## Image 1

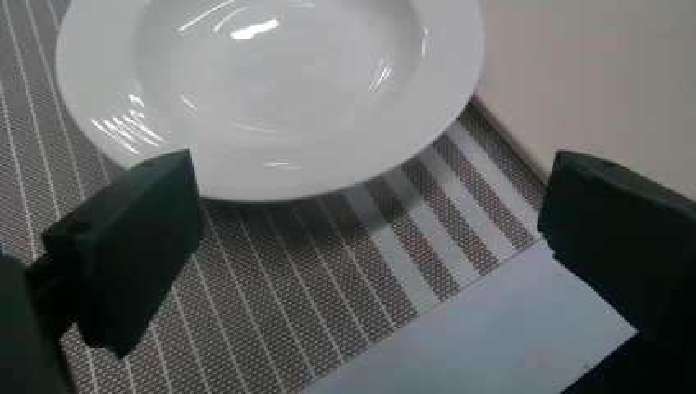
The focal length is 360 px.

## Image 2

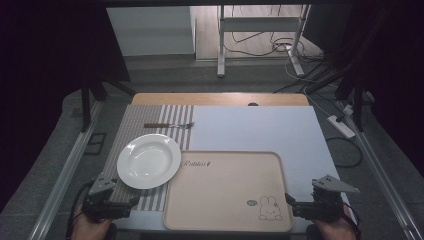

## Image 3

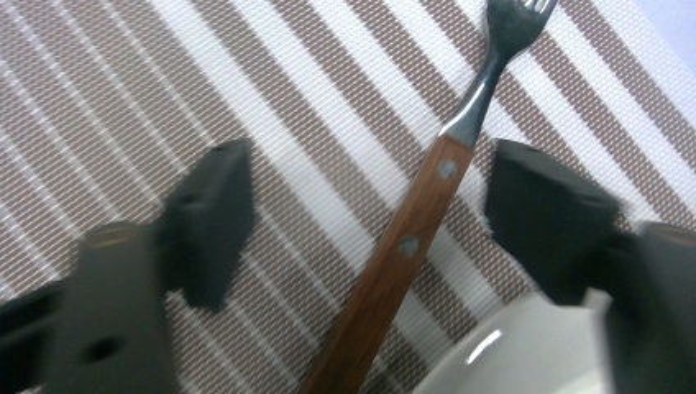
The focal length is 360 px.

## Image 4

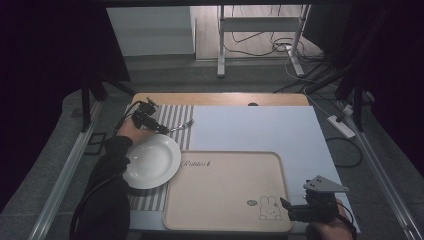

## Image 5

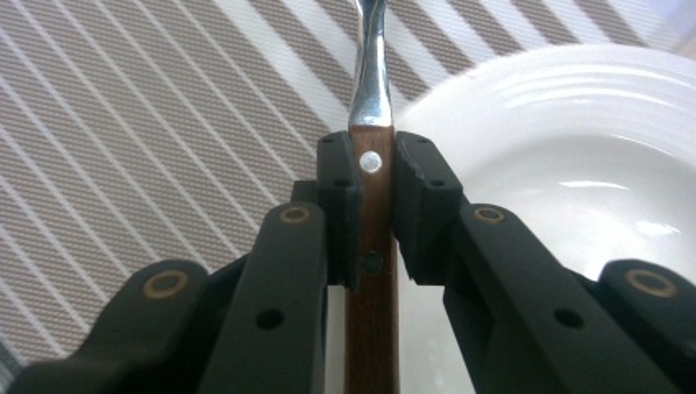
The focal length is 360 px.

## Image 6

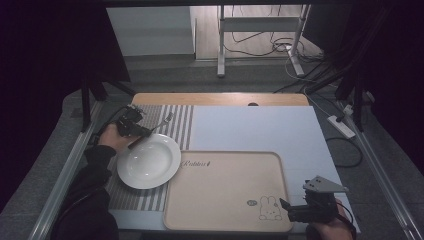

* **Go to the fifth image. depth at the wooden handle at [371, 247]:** 97 mm
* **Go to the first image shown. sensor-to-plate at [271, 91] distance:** 198 mm
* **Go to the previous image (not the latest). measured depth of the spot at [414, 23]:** 154 mm
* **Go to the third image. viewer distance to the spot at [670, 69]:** 137 mm
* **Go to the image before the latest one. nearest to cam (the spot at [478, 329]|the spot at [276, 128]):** the spot at [478, 329]
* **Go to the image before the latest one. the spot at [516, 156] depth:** 133 mm
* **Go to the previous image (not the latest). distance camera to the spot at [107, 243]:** 137 mm
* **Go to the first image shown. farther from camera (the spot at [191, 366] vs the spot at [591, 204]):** the spot at [191, 366]
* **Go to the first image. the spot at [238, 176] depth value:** 144 mm
